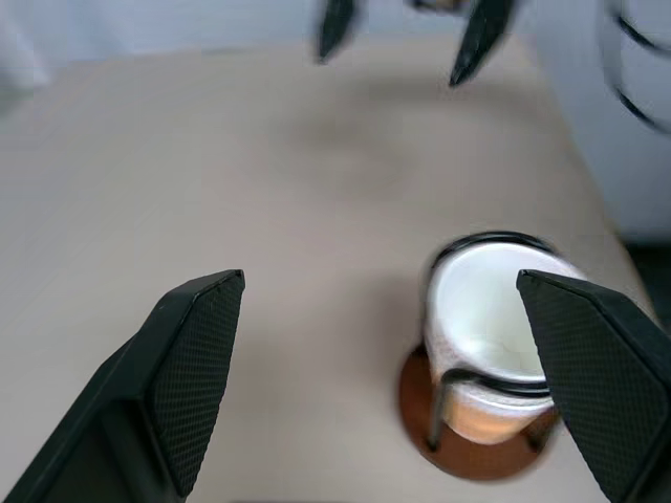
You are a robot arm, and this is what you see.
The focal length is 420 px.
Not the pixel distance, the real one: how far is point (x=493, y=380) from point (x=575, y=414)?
4.4 inches

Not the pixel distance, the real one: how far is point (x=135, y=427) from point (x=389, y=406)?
10.4 inches

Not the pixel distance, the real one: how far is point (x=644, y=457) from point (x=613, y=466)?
0.3 inches

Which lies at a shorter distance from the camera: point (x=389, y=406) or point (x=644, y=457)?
Point (x=644, y=457)

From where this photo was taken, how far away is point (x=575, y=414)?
3.1 inches

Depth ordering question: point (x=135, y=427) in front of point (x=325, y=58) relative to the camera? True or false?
True

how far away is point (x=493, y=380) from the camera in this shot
7.3 inches

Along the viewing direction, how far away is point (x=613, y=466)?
2.7 inches

